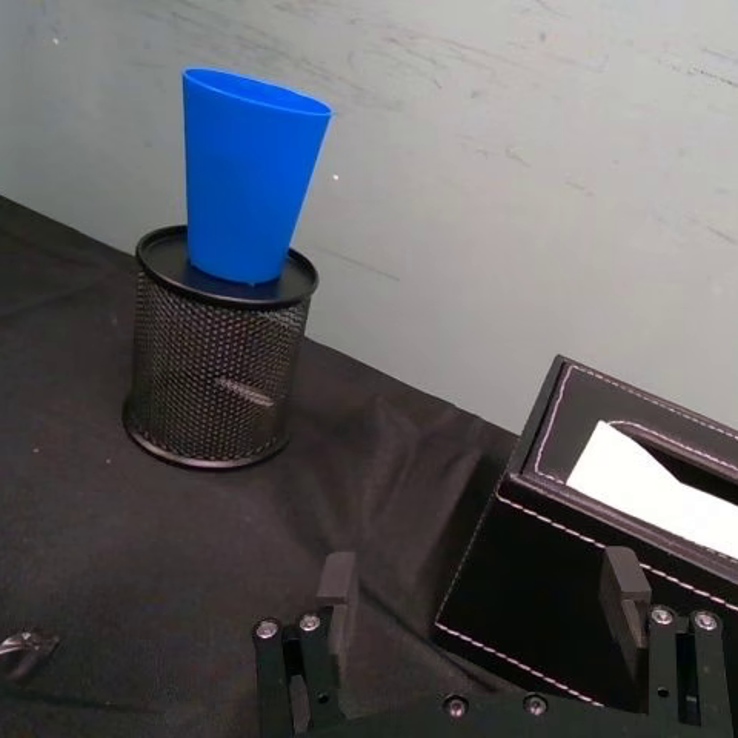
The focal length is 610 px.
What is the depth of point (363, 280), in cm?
75.4
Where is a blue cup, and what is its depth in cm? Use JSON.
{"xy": [254, 131], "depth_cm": 23.9}
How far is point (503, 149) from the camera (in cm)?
64.2
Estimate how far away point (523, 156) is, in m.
0.639
